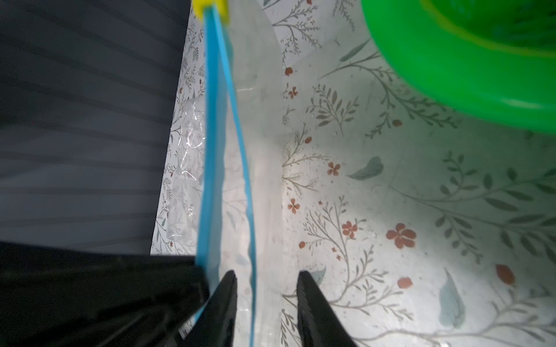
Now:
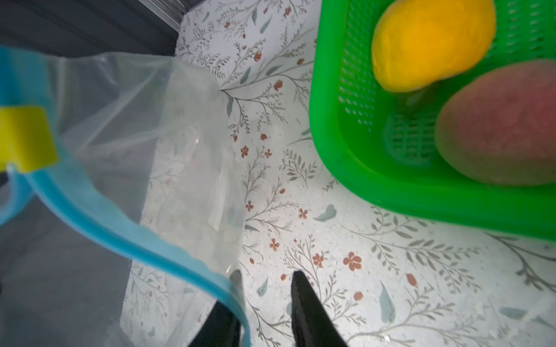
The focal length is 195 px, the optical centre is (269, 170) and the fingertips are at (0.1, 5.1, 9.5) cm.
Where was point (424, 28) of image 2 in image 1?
out of view
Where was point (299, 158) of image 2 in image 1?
[335, 95]
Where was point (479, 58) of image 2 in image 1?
out of view
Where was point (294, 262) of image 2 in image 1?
[317, 229]
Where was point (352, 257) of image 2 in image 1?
[401, 230]
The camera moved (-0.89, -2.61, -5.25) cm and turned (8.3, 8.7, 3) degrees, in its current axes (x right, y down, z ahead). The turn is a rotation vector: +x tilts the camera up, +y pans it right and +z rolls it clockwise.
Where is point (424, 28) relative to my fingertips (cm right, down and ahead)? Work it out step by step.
Same point in image 1: out of view, so can't triangulate
Estimated depth ≈ 13.1 cm
Right of the camera ≈ 10.5 cm
Down from the camera ≈ -8.9 cm
From the fingertips = (right, down, depth) - fingertips = (10.5, -8.9, 13.1) - (0.1, 5.1, 9.5) = (10.4, -14.0, 3.6) cm
Between the fingers? no
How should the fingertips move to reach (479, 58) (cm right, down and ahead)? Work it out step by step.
Same point in image 1: out of view, so can't triangulate
Estimated depth ≈ 13.4 cm
Right of the camera ≈ 14.5 cm
Down from the camera ≈ -7.2 cm
From the fingertips = (right, down, depth) - fingertips = (14.5, -7.2, 13.4) - (0.1, 5.1, 9.5) = (14.4, -12.3, 3.9) cm
Between the fingers? no
